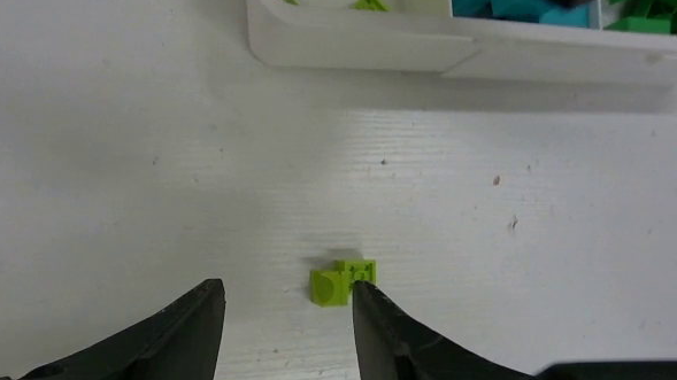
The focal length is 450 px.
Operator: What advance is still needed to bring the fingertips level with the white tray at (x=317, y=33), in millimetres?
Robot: 81 millimetres
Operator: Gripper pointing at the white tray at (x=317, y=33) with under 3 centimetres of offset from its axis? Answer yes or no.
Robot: No
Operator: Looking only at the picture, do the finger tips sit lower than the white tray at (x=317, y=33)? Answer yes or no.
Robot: Yes
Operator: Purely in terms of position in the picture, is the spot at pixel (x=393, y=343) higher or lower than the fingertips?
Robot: Lower
